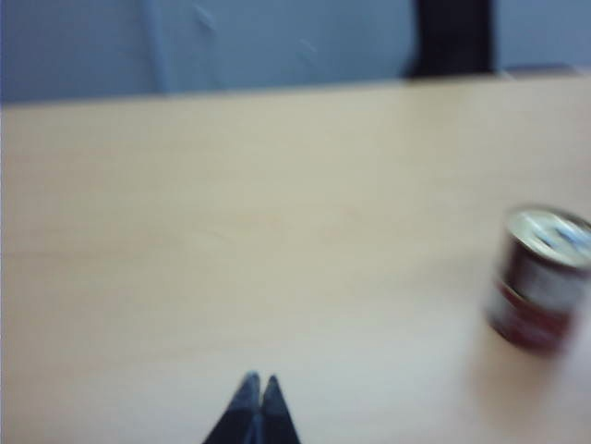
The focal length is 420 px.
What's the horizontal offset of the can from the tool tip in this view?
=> Measured left/right from the fingertips, the can sits 14.8 centimetres right.
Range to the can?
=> In this image, the depth of the can is roughly 24.7 centimetres.
